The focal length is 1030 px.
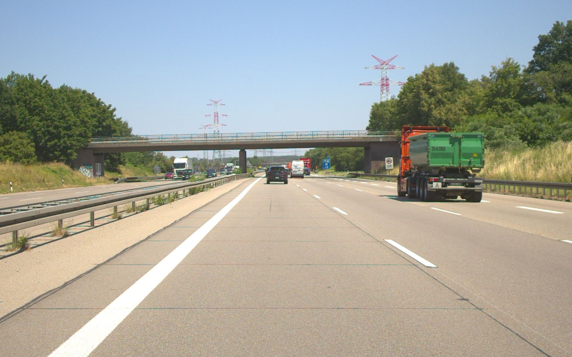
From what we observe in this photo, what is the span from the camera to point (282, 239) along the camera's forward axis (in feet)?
71.1

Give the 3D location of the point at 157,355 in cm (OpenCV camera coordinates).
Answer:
(-102, 141, 827)

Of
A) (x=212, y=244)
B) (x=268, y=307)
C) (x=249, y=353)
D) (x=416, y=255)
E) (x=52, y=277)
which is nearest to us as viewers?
(x=249, y=353)

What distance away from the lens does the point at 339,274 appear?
14516 millimetres

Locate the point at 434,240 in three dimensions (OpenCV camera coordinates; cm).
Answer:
(306, 127, 2127)

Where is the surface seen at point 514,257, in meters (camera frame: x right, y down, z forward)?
(3.89, 1.35, 17.63)

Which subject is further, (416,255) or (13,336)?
(416,255)

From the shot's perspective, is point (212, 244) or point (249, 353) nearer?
point (249, 353)

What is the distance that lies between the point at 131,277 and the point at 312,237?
8.42 metres

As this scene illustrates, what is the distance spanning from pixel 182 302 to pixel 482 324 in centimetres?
338

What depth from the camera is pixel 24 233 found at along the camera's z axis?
61.2 ft

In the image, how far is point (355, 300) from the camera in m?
11.7

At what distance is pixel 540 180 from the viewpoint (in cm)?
5720

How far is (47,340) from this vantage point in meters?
9.02

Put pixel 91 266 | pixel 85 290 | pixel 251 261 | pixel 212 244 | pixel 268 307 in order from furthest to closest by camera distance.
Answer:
pixel 212 244 → pixel 251 261 → pixel 91 266 → pixel 85 290 → pixel 268 307

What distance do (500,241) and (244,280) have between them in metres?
8.96

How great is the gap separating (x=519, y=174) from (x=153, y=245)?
2112 inches

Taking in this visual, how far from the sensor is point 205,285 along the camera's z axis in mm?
13219

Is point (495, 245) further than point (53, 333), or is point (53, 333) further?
point (495, 245)

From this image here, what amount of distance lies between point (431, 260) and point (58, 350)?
373 inches

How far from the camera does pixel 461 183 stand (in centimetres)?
4535

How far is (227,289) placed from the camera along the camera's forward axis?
12761 mm

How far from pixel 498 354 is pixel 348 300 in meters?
3.43
